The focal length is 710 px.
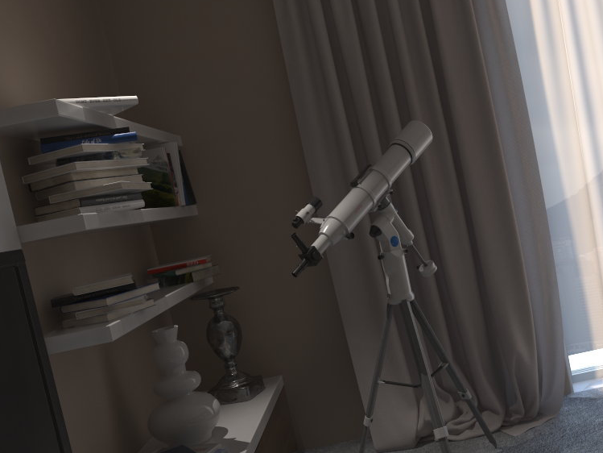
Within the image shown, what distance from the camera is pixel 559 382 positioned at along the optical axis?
314 cm

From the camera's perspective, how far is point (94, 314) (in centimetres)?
225

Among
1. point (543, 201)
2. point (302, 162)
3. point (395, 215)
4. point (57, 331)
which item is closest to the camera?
point (57, 331)

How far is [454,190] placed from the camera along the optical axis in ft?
10.3

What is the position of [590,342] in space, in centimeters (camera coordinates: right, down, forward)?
(138, 56, 323)

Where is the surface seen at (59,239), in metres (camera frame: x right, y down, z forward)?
(-0.79, 0.05, 2.49)

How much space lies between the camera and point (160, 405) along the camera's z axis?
2661 mm

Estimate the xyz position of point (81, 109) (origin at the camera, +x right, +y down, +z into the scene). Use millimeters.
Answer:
(-657, -354, 2283)

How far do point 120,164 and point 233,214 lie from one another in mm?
1095

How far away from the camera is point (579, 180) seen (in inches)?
125

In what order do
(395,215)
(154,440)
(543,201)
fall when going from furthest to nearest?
(543,201) → (154,440) → (395,215)

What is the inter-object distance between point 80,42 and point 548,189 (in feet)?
7.01

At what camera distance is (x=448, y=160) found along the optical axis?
3.15 metres

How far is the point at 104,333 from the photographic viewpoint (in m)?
2.13

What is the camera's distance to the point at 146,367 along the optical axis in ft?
9.87

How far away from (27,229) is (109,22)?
1.61m

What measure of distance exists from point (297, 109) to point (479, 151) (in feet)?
2.80

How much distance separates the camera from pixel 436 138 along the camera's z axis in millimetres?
3182

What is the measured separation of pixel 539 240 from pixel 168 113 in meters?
1.82

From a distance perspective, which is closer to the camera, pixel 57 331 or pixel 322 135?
pixel 57 331

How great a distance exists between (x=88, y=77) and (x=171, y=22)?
535 millimetres

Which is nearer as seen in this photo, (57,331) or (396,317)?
(57,331)

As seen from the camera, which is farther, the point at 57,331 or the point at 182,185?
the point at 182,185
